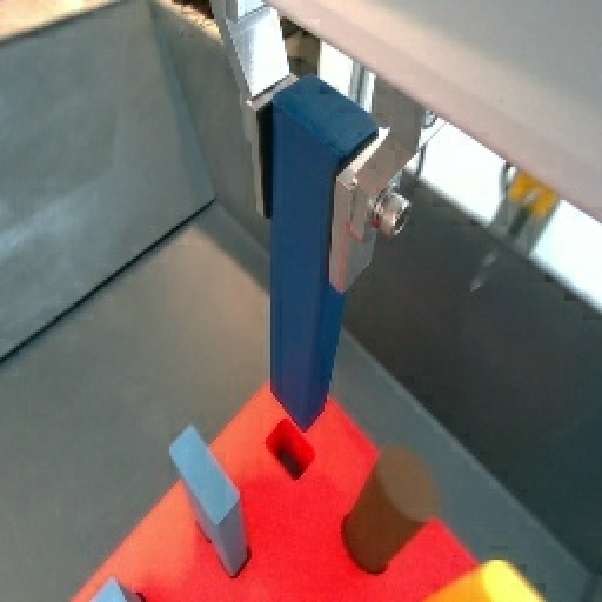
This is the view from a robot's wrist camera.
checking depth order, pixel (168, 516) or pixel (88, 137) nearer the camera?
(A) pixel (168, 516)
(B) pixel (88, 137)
A

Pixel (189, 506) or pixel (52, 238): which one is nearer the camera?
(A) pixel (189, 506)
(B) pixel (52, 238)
A

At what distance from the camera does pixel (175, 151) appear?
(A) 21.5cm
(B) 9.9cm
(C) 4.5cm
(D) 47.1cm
D

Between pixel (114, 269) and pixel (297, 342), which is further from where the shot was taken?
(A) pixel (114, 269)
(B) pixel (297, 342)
A

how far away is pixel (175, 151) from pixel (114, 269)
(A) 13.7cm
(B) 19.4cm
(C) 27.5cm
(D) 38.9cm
A

